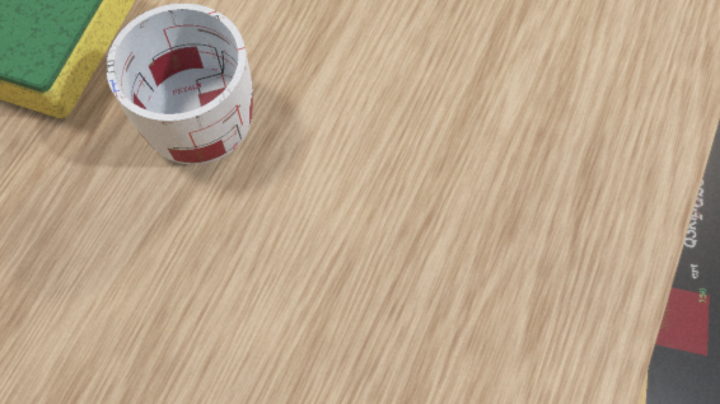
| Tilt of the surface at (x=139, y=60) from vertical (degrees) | 2° |
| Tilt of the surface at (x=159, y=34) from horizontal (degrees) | 89° |
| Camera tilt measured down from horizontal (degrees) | 67° |
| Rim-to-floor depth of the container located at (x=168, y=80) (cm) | 4.0 cm |
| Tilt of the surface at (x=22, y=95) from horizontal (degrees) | 90° |
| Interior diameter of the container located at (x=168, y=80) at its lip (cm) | 4.9 cm |
